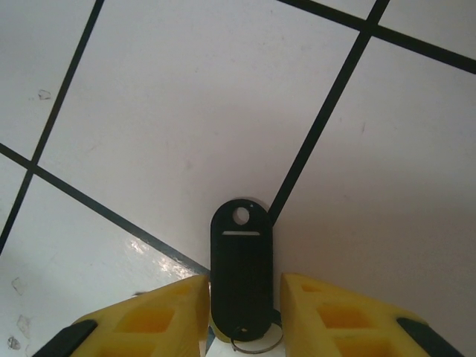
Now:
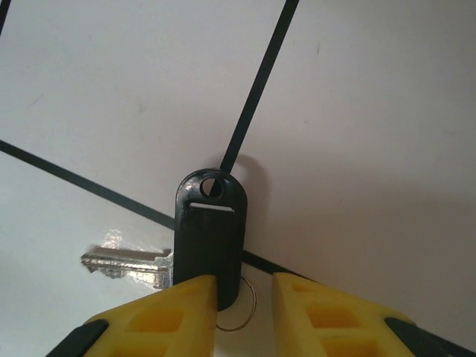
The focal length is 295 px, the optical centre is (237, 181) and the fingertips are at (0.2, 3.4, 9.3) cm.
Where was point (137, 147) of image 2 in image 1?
[182, 200]
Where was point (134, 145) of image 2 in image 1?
[180, 198]
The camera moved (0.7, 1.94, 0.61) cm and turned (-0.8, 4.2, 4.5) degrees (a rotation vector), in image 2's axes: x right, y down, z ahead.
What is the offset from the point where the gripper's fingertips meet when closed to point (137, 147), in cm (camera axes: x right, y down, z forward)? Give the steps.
In image 1: (182, 200)
Lens distortion: small
With the camera's turn undone = (182, 200) rotated by (0.8, -4.2, -4.5) degrees = (161, 201)
Shift in y = 201 - 147 = 54 px
Pixels from centre = 201 - 181 = 20 px
Depth = (focal length × move down - pixels from centre × move ahead) / shift = (295 × 1.94 - 20 × 0.61) / 54 = (572.3 - 12.2) / 54 = 560.1 / 54 = 10.4 cm
Right of the camera = (x - centre x) × depth / focal length = (137 - 237) × 10.4 / 295 = -3.5 cm
Down from the camera = (y - centre y) × depth / focal length = (147 - 181) × 10.4 / 295 = -1.2 cm
Offset = (right, down, depth) - fingertips = (-3.5, -1.2, 10.4) - (0.2, 3.4, 9.3) = (-3.7, -4.6, 1.1) cm
Is that point where the fingertips would close? no
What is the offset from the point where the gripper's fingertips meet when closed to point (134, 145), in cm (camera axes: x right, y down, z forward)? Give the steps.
In image 1: (180, 198)
Lens distortion: small
With the camera's turn undone = (180, 198) rotated by (0.8, -4.2, -4.5) degrees = (159, 199)
Shift in y = 199 - 145 = 54 px
Pixels from centre = 199 - 181 = 18 px
Depth = (focal length × move down - pixels from centre × move ahead) / shift = (295 × 1.94 - 18 × 0.61) / 54 = (572.3 - 10.98) / 54 = 561.32 / 54 = 10.4 cm
Right of the camera = (x - centre x) × depth / focal length = (134 - 237) × 10.4 / 295 = -3.6 cm
Down from the camera = (y - centre y) × depth / focal length = (145 - 181) × 10.4 / 295 = -1.3 cm
Offset = (right, down, depth) - fingertips = (-3.6, -1.3, 10.4) - (0.2, 3.4, 9.3) = (-3.8, -4.7, 1.1) cm
Is that point where the fingertips would close? no
